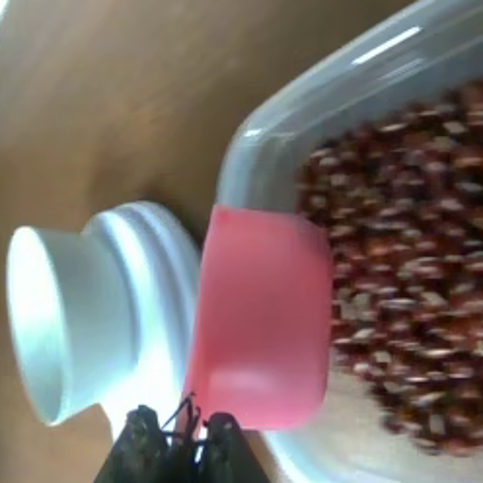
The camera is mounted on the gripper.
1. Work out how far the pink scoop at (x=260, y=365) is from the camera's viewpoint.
I'd estimate 10.8 centimeters.
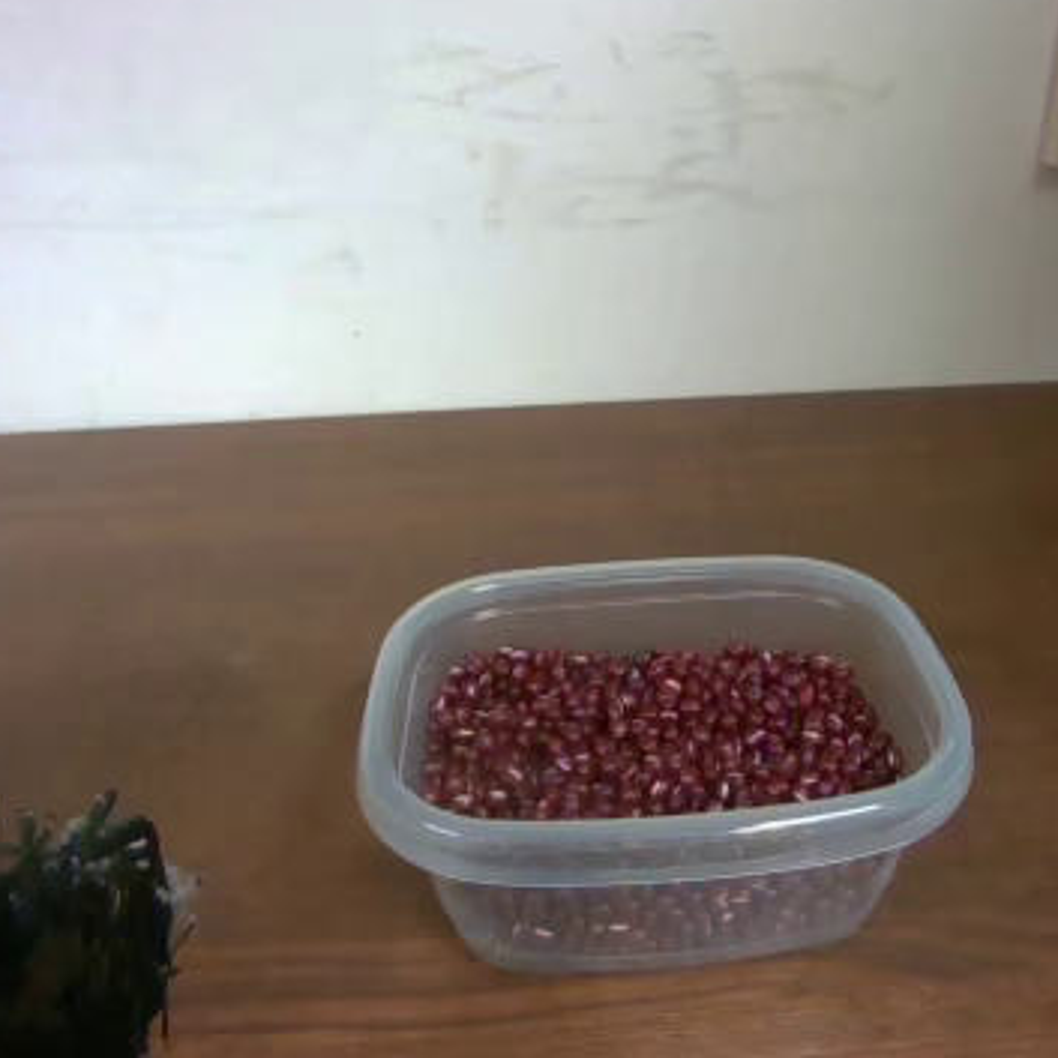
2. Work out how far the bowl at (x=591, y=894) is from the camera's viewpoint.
I'd estimate 24.2 centimeters.
